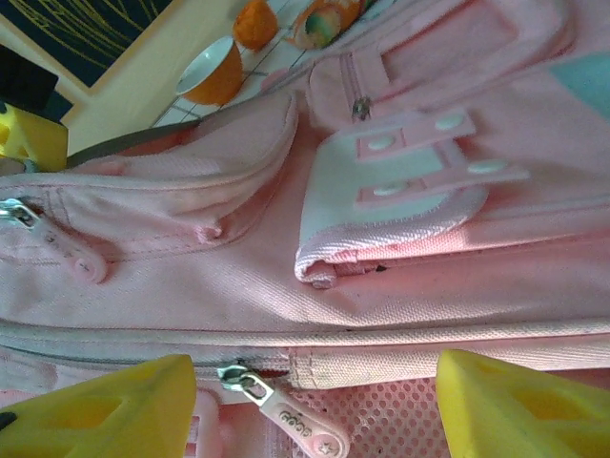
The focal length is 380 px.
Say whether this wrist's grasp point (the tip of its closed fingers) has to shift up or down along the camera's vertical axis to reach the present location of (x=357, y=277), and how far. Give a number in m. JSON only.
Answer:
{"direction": "up", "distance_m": 0.019}

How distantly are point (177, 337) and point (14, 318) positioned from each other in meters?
0.07

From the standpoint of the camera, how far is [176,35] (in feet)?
2.51

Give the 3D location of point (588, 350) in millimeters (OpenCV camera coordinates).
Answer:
(82, 34, 108)

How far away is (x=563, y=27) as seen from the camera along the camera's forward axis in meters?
0.20

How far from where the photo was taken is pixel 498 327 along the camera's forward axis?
0.370 feet

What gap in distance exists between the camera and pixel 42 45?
0.66 meters

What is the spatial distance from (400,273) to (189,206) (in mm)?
80

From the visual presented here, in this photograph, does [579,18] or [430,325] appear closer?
[430,325]

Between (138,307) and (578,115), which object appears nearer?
(138,307)

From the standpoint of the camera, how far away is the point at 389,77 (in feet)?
0.83

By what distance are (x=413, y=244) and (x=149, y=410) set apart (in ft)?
0.29

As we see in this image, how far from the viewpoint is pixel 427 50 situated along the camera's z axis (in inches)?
9.81

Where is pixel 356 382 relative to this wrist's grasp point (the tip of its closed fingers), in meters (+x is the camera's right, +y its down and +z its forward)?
(0.015, 0.013, 0.026)

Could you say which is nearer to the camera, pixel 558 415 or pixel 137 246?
pixel 558 415

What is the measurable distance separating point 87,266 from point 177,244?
3.4 cm

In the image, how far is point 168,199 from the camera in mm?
136

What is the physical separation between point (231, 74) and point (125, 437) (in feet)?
1.78

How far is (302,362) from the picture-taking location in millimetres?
119

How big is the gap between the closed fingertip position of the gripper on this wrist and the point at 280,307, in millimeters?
36

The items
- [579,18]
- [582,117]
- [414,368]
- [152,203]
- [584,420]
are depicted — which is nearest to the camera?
[584,420]

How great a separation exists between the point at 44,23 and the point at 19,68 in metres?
0.57

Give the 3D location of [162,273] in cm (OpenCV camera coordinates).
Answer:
(-5.3, 1.5, 14.1)

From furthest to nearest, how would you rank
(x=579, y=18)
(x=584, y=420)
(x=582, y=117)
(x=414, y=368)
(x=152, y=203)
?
(x=579, y=18) > (x=582, y=117) > (x=152, y=203) > (x=414, y=368) > (x=584, y=420)

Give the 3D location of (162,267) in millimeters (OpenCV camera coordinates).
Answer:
(-54, 13, 142)

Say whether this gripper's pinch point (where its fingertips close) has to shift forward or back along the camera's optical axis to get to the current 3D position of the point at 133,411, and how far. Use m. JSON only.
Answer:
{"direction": "back", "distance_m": 0.027}

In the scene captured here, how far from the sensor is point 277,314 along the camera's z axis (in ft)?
0.41
